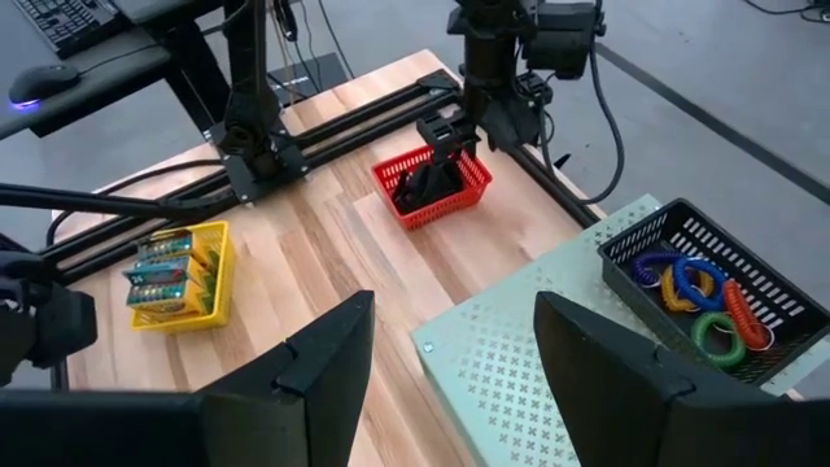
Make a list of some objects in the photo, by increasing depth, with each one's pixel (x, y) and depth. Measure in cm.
black plastic basket: [796, 321], 35.4 cm
green coiled ring: [734, 356], 36.6 cm
red coiled ring: [758, 336], 36.9 cm
blue coiled ring: [685, 289], 39.2 cm
green perforated metal plate: [480, 357], 39.8 cm
yellow coiled ring: [669, 296], 39.9 cm
battery pack: [186, 297], 50.8 cm
battery pack: [158, 271], 51.2 cm
battery pack: [180, 243], 54.3 cm
yellow plastic basket: [215, 235], 59.8 cm
black computer mouse: [36, 83], 78.9 cm

